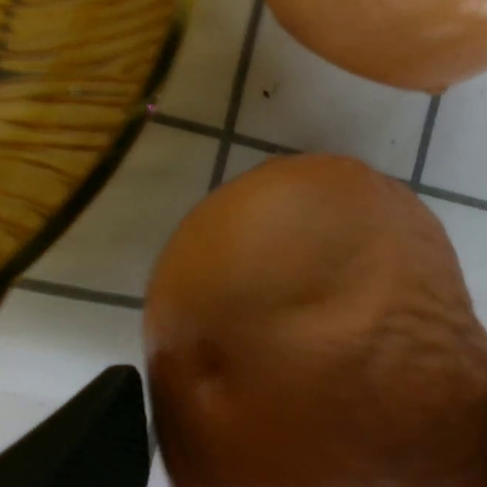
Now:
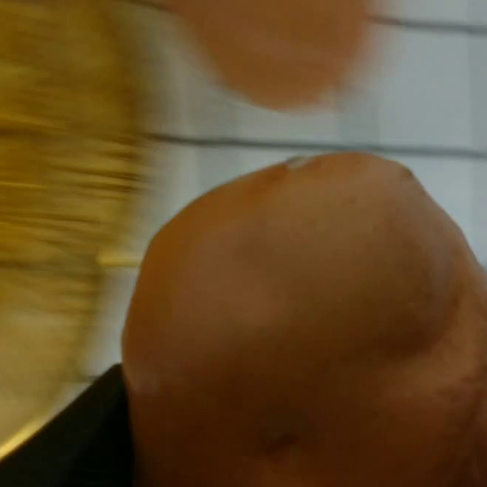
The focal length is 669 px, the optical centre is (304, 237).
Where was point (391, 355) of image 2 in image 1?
moved
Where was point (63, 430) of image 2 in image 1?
on the gripper
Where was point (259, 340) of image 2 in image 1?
moved
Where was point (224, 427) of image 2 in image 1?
moved
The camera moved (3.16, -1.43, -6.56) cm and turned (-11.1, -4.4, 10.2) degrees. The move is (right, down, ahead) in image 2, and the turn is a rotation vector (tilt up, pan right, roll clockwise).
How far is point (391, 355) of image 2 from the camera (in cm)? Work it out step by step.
Same point in image 1: it moved, so can't triangulate
Depth by eye ≈ 8.7 cm
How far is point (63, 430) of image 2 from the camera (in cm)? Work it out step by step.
Same point in image 1: it moves with the camera, so can't triangulate
Depth by eye ≈ 9.2 cm
